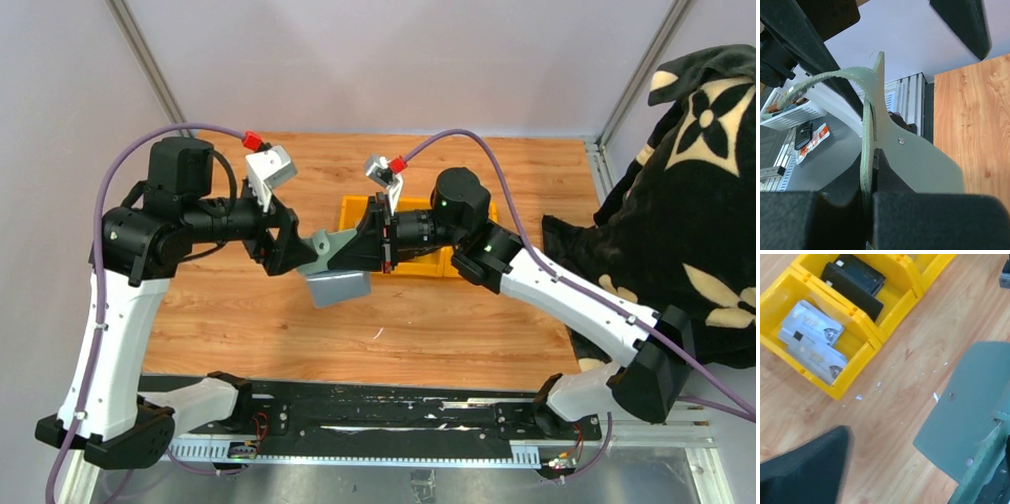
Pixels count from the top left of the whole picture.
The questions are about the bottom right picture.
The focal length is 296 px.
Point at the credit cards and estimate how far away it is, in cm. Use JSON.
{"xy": [810, 343], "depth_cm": 48.2}
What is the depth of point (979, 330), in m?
0.557
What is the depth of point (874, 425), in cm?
50.0
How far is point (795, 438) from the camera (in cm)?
47.9
